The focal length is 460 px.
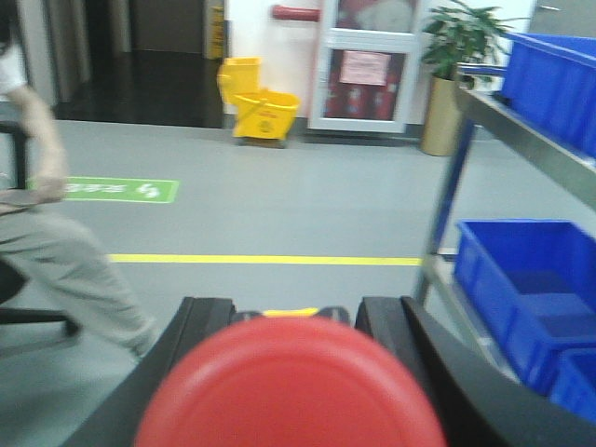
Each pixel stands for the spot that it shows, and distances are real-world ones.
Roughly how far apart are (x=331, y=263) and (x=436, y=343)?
2.001 meters

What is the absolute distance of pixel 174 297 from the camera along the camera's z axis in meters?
1.782

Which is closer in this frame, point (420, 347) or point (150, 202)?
point (420, 347)

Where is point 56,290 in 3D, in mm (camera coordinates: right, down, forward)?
(-656, 218, 1264)

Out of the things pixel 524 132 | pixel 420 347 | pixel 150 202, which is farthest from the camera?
pixel 150 202

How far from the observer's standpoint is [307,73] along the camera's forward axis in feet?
11.144

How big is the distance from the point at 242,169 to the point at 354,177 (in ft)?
2.350

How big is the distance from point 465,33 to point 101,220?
2.496 metres

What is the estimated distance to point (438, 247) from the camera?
142.6 centimetres

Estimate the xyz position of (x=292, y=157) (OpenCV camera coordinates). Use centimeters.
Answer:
(-3.3, -35.9, 317.4)

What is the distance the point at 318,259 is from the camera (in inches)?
82.48

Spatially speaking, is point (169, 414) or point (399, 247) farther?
point (399, 247)

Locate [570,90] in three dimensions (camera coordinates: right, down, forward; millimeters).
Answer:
(523, -229, 892)

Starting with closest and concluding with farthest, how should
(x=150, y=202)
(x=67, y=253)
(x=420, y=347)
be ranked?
(x=420, y=347) < (x=67, y=253) < (x=150, y=202)

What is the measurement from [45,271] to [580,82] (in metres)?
1.326

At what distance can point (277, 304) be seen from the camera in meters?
1.798

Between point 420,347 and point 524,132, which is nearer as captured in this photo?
point 420,347

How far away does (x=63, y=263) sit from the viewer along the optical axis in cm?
124.9

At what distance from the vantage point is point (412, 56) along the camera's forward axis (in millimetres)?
3210

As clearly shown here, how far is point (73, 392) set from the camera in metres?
1.374

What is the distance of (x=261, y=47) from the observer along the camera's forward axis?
10.765ft

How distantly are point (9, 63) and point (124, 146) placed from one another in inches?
72.62
